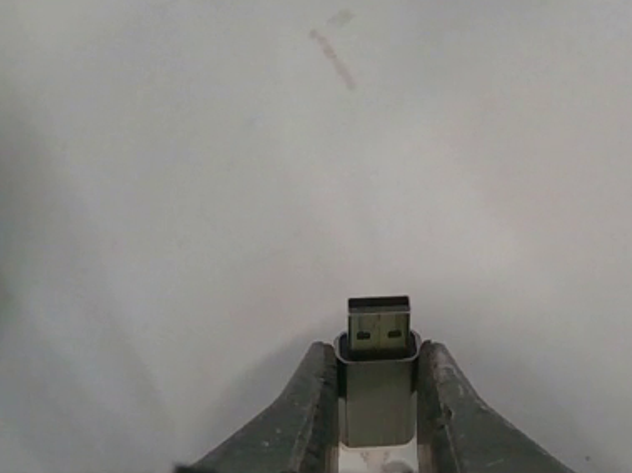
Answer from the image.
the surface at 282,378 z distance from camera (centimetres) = 29.0
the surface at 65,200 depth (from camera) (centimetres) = 31.3
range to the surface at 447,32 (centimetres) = 24.2
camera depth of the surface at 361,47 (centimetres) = 25.4
